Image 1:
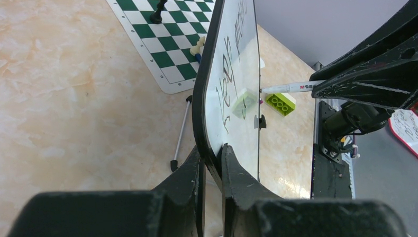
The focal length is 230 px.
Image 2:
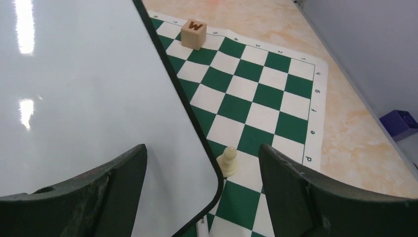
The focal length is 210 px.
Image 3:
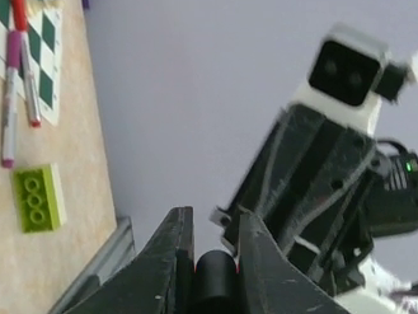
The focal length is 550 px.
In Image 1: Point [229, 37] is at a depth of 181 mm.
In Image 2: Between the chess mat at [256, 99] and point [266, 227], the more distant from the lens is the chess mat at [256, 99].
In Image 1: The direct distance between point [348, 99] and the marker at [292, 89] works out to 55 mm.
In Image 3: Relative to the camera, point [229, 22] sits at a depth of 848 mm.
